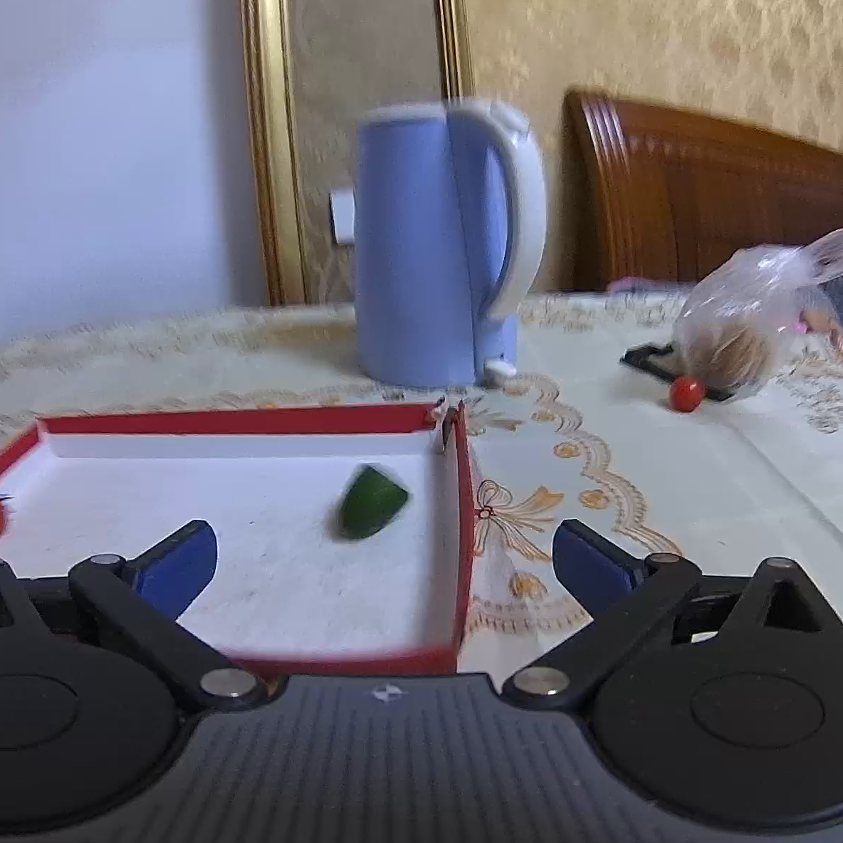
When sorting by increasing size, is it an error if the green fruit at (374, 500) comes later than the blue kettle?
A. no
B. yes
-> B. yes
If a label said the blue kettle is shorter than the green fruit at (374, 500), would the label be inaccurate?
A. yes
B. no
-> A. yes
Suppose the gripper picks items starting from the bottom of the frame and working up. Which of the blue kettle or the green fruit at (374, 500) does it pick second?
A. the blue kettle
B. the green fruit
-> A. the blue kettle
